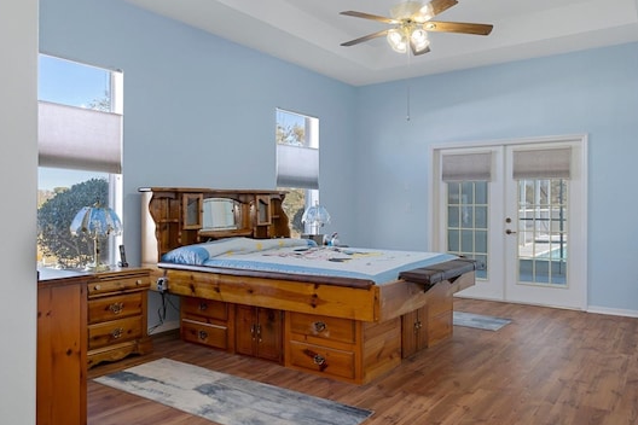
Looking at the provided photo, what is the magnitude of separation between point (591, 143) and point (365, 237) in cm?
310

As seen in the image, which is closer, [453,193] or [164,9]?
[164,9]

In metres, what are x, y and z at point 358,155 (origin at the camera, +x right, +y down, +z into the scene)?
(0.57, -0.83, 7.39)

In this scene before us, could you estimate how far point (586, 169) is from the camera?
18.4ft

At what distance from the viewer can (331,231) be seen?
6947mm

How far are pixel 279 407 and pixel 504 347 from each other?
2.17 m

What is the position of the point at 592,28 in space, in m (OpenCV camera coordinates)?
(2.70, -1.82, 5.04)

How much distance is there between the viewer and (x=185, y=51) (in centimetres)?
483

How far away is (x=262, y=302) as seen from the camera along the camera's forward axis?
3.66m

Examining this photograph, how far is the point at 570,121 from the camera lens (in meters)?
5.69

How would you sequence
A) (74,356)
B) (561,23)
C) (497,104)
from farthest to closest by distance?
(497,104) → (561,23) → (74,356)

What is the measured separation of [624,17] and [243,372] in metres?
4.72

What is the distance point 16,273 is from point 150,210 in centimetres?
348

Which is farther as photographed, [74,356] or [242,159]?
[242,159]

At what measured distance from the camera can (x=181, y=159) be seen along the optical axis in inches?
190

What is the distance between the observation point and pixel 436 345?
166 inches

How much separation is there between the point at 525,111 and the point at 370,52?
2.01 metres

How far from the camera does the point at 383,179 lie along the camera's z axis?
7.16 metres

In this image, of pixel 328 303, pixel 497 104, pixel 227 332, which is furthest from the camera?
pixel 497 104

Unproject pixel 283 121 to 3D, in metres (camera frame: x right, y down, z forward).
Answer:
(-0.43, -1.11, 6.20)

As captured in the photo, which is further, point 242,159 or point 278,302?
point 242,159

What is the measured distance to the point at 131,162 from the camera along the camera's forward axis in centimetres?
439

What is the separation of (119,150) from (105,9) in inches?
45.4
